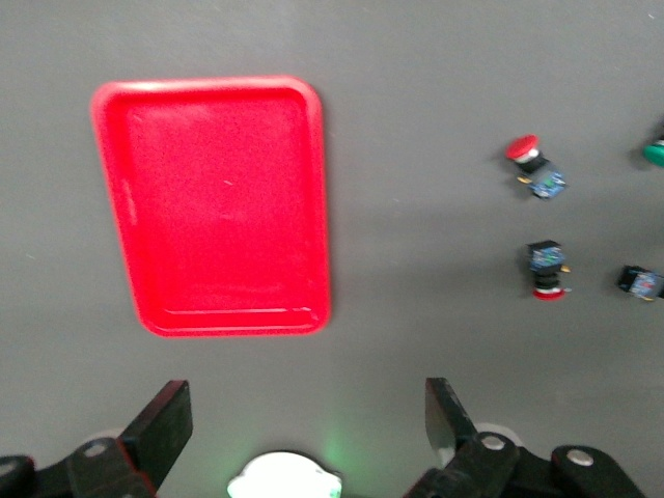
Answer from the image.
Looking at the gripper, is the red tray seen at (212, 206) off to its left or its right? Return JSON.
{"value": "left"}
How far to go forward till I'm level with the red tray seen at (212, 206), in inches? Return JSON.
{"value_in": 14.6}
